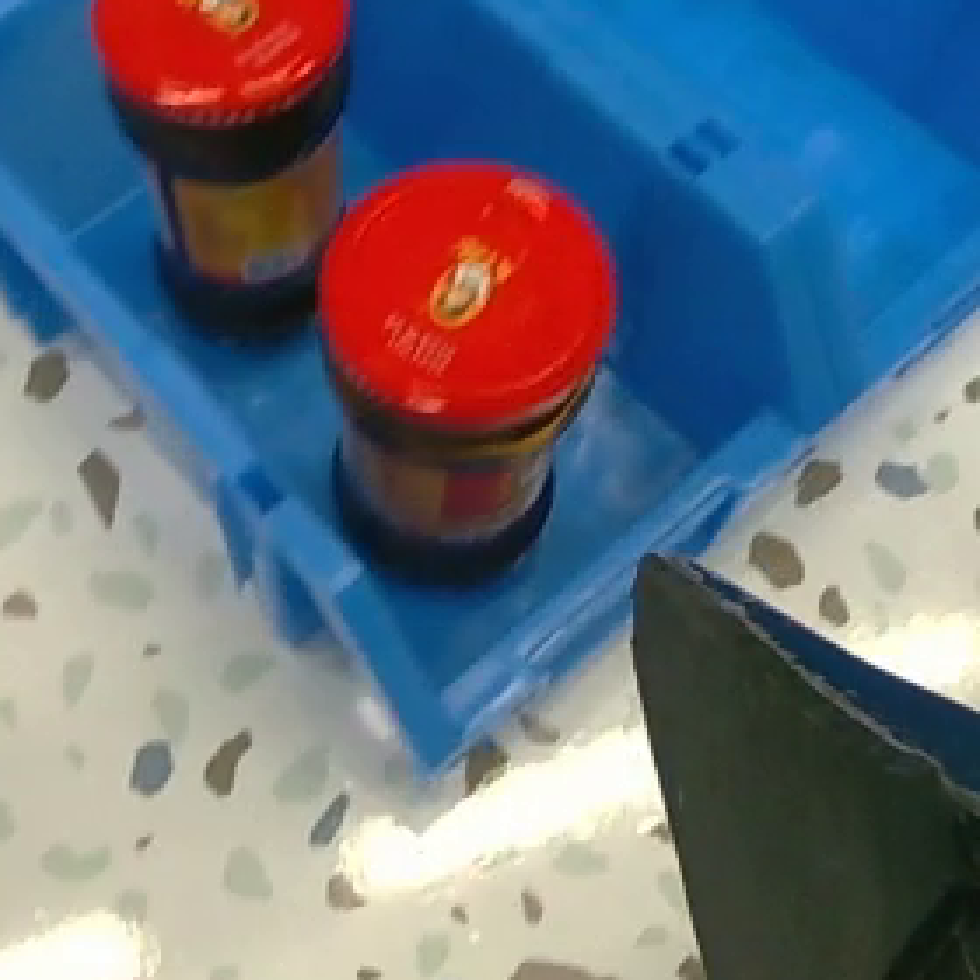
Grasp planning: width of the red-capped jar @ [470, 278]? Approx. 5.8 centimeters
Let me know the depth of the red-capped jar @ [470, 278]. Approx. 30.5 centimeters
